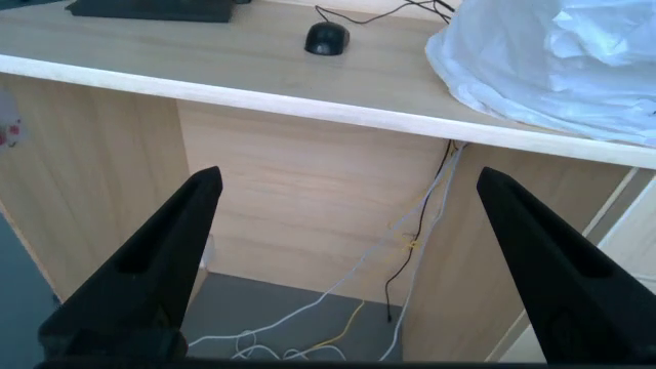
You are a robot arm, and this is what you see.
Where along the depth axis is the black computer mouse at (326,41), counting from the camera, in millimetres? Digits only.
416
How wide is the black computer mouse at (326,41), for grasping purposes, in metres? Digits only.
0.056
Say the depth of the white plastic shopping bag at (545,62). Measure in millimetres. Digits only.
249
